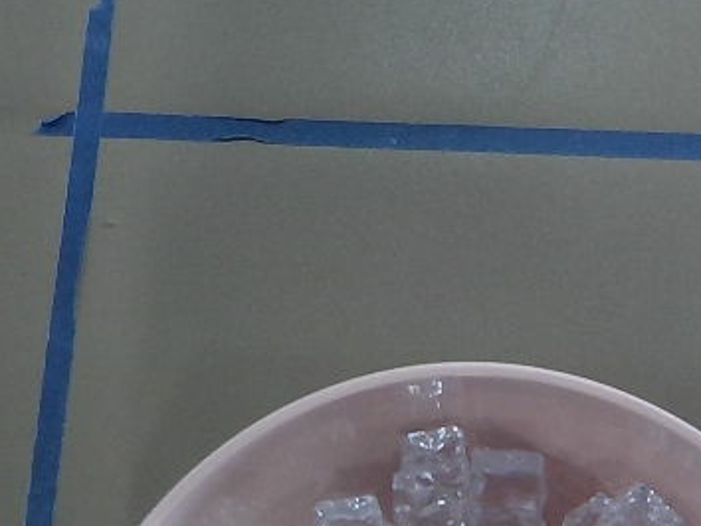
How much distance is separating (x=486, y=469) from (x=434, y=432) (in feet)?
0.084

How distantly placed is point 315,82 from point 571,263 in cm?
11.7

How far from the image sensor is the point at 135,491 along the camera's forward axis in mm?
327

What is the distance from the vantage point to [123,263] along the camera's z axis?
34.0 cm

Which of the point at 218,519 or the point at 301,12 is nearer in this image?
the point at 218,519

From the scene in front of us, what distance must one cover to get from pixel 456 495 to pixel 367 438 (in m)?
0.041

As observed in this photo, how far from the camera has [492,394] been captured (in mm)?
236

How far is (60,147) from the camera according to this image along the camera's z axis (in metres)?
0.350

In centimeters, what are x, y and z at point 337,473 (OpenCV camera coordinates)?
(-0.4, 6.3, 27.5)

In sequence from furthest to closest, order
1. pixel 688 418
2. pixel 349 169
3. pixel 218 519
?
pixel 349 169, pixel 688 418, pixel 218 519

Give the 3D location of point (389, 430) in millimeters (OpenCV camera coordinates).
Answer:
(11, 47, 256)

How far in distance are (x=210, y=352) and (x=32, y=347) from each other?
6.5cm

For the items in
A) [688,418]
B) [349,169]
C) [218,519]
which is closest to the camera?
[218,519]

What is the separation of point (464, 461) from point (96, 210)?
0.544 ft

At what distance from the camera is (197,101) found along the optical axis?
0.348 metres

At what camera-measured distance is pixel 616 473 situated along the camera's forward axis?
0.861 ft

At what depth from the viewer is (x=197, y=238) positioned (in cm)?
33.9

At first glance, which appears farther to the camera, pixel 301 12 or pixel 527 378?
pixel 301 12

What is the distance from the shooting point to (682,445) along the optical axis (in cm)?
22.4

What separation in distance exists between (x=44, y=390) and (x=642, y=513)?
0.209 m

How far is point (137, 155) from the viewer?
34.6 cm

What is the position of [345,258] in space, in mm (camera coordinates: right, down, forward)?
(-2, -2, 334)

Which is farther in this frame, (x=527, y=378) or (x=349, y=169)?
(x=349, y=169)
